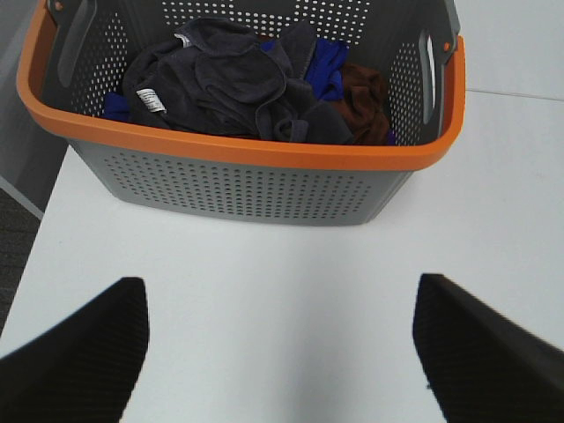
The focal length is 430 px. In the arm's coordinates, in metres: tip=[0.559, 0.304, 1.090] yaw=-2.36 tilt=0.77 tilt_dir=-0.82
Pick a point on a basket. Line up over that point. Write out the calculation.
Basket: pixel (247, 152)
Spot straight below the gripper: (261, 360)
Gap right in the image ≈ -0.018 m
Gap up in the image ≈ 0.144 m
Image right, in the arm's axes = (cos(yaw), sin(yaw)) = (cos(-2.36), sin(-2.36)) = (-0.710, -0.704)
Image up, in the arm's axes = (-sin(yaw), cos(yaw)) = (0.704, -0.710)
Move = gap right * image right + gap up * image up = -0.018 * (-0.710, -0.704) + 0.144 * (0.704, -0.710) = (0.114, -0.090) m
Target = tip + move = (0.559, 0.304) + (0.114, -0.090) = (0.673, 0.214) m
Distance to move = sqrt(0.114^2 + (-0.090)^2) = 0.145 m
Lined up already (within 0.02 m)? 0.145 >= 0.02, so no
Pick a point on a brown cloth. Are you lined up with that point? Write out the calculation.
Brown cloth: pixel (366, 97)
Spot straight below the gripper: (261, 360)
Gap right in the image ≈ 0.115 m
Gap up in the image ≈ 0.285 m
Image right, in the arm's axes = (cos(yaw), sin(yaw)) = (cos(-2.36), sin(-2.36)) = (-0.710, -0.704)
Image up, in the arm's axes = (-sin(yaw), cos(yaw)) = (0.704, -0.710)
Move = gap right * image right + gap up * image up = 0.115 * (-0.710, -0.704) + 0.285 * (0.704, -0.710) = (0.119, -0.283) m
Target = tip + move = (0.559, 0.304) + (0.119, -0.283) = (0.678, 0.021) m
Distance to move = sqrt(0.119^2 + (-0.283)^2) = 0.307 m
Lined up (within 0.02 m)? 0.307 >= 0.02, so no
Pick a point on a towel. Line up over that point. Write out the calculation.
Towel: pixel (219, 85)
Spot straight below the gripper: (261, 360)
Gap right in the image ≈ -0.053 m
Gap up in the image ≈ 0.276 m
Image right, in the arm's axes = (cos(yaw), sin(yaw)) = (cos(-2.36), sin(-2.36)) = (-0.710, -0.704)
Image up, in the arm's axes = (-sin(yaw), cos(yaw)) = (0.704, -0.710)
Move = gap right * image right + gap up * image up = -0.053 * (-0.710, -0.704) + 0.276 * (0.704, -0.710) = (0.232, -0.159) m
Target = tip + move = (0.559, 0.304) + (0.232, -0.159) = (0.791, 0.145) m
Distance to move = sqrt(0.232^2 + (-0.159)^2) = 0.281 m
Lined up already (within 0.02 m)? 0.281 >= 0.02, so no
